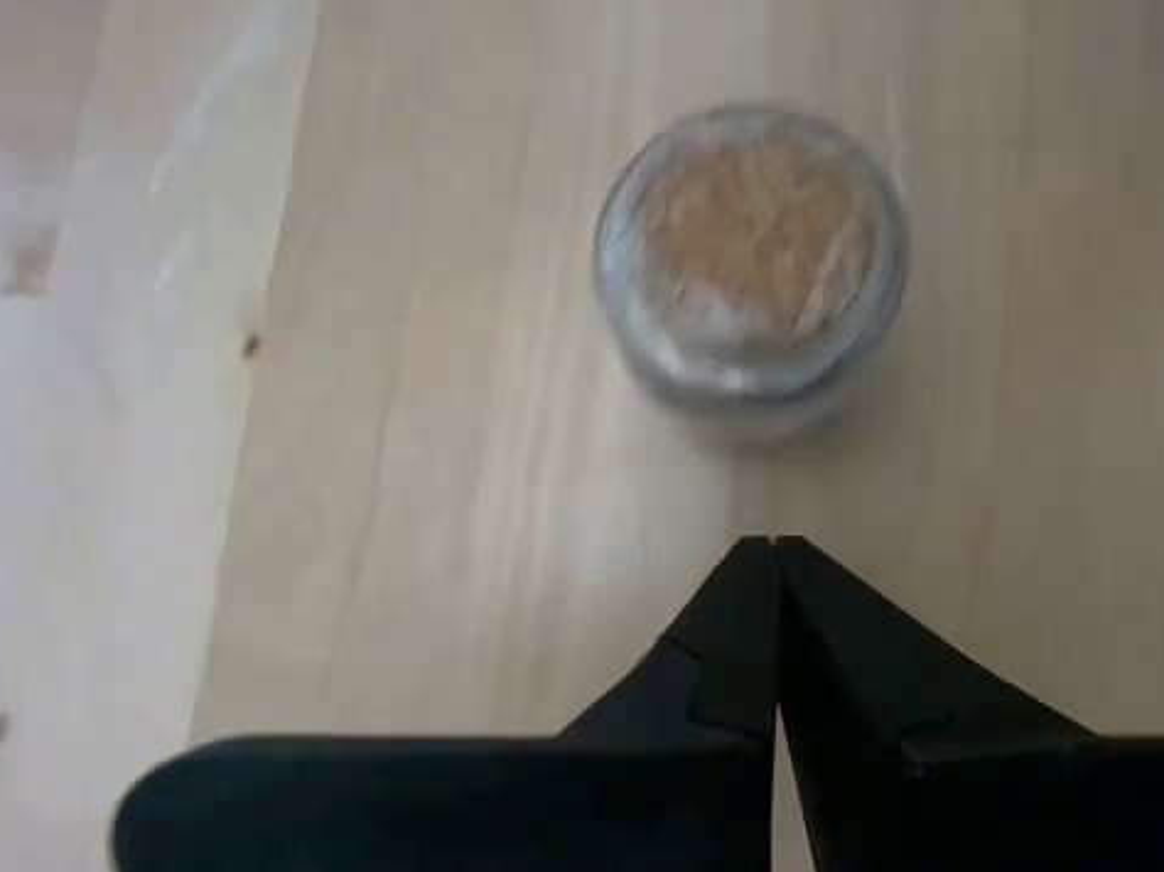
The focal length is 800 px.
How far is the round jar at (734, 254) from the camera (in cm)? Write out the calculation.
True size ~ 3.6 cm
Edges: (622, 177), (871, 348)
Size in pixels = sqrt((871 - 622)**2 + (348 - 177)**2) = 302 px
Distance = focal length * true size / size in pixels = 800 * 3.6 / 302 = 9.5 cm
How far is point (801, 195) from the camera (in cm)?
9.1
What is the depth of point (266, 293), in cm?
15.3
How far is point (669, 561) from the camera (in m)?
0.142
